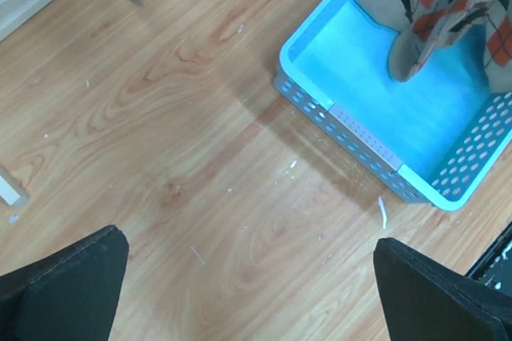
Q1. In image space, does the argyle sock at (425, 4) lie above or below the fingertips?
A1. above

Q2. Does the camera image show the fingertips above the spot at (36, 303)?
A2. yes

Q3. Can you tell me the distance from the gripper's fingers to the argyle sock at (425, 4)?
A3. 42.1 cm

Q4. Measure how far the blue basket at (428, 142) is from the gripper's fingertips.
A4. 38.2 cm

